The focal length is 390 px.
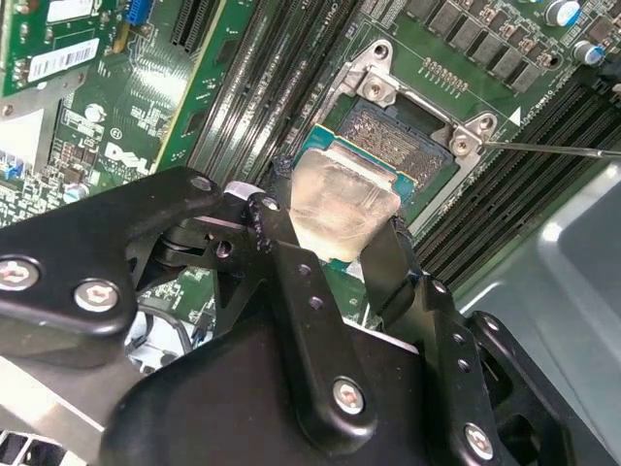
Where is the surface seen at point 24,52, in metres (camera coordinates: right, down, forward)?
(-0.069, -0.044, 0.093)

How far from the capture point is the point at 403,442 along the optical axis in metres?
0.067

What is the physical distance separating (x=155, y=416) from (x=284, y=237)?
5.6cm

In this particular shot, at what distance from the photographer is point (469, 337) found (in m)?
0.097

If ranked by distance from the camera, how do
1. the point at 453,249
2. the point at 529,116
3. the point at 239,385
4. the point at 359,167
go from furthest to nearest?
the point at 453,249 > the point at 529,116 > the point at 359,167 > the point at 239,385

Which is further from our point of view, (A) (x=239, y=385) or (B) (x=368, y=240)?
(B) (x=368, y=240)

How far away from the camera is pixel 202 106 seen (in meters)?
0.149

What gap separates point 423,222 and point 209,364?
0.153 meters

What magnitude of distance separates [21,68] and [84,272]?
66 millimetres

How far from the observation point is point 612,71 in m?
0.138

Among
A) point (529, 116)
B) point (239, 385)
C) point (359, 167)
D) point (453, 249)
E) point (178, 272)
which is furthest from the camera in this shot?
point (453, 249)

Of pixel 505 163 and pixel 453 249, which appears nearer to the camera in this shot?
pixel 505 163

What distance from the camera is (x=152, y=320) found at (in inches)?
9.86

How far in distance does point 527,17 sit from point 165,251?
0.152 meters

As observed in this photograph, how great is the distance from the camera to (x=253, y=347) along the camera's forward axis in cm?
7.0

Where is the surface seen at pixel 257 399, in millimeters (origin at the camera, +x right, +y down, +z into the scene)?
(-8, 27, 61)

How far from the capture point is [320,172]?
0.138 m

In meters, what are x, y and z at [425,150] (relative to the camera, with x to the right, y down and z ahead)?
(0.052, -0.035, 0.170)

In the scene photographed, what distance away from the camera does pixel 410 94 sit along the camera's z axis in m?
0.153

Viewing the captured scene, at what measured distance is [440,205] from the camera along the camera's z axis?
0.618ft

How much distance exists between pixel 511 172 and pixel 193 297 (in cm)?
18.4

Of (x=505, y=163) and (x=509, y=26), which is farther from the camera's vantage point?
(x=505, y=163)

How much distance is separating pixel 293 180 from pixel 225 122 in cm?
4.8
